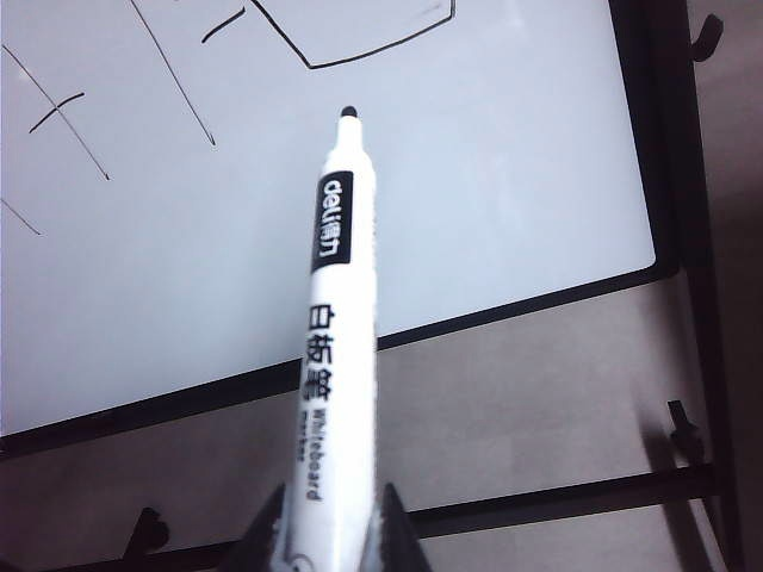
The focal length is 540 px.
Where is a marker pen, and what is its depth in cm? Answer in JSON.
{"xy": [336, 323], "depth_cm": 10.9}
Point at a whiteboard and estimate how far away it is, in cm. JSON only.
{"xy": [501, 203], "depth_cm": 42.0}
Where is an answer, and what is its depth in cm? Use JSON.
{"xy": [357, 54], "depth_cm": 35.2}
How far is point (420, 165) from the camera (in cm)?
40.2
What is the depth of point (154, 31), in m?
0.350
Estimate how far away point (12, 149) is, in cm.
41.4
